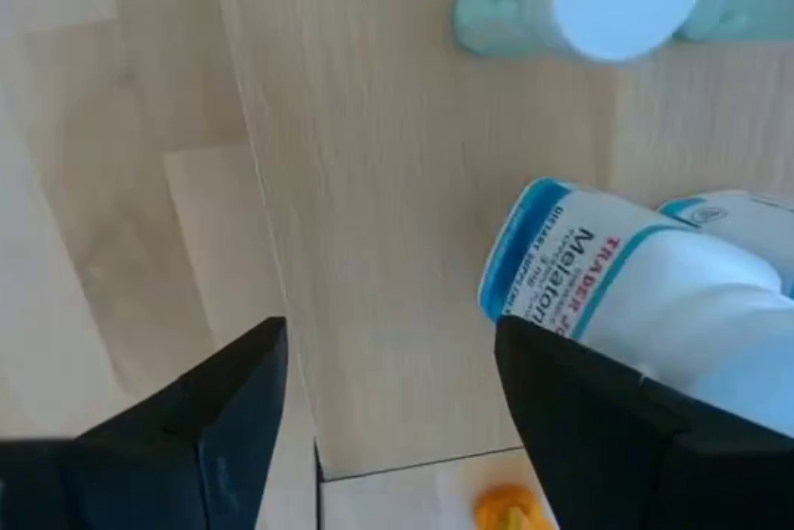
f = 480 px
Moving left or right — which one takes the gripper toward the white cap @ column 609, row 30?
right
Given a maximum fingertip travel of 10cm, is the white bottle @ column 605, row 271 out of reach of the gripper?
No.
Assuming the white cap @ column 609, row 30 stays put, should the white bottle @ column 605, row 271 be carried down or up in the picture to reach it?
up
